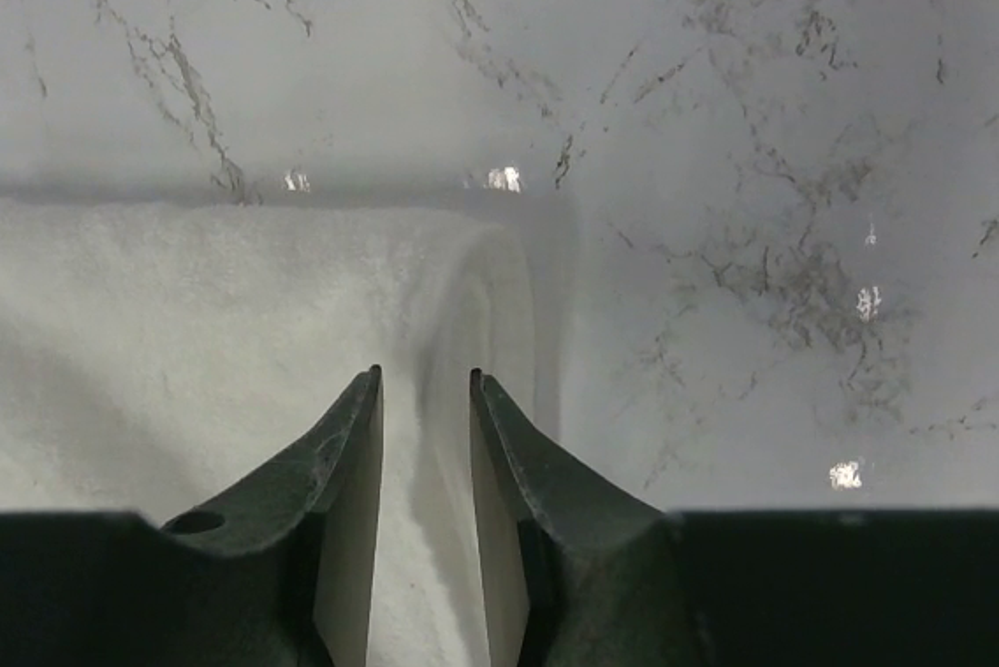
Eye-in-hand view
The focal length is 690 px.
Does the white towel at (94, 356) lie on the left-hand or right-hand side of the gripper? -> From what I can see, left.
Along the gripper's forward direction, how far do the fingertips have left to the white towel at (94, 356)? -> Something like 0.066 m.
